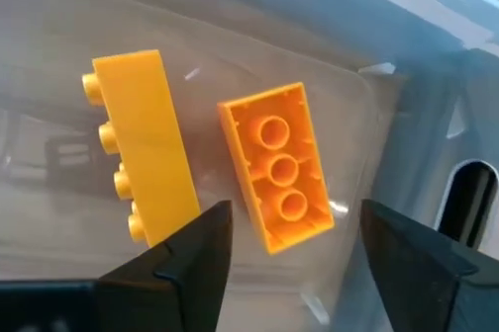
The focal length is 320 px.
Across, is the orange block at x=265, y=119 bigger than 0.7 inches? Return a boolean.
True
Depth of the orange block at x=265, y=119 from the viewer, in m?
0.121
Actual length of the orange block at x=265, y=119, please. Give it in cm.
6.3
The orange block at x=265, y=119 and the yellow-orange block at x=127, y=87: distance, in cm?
4.9
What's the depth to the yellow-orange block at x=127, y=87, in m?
0.096
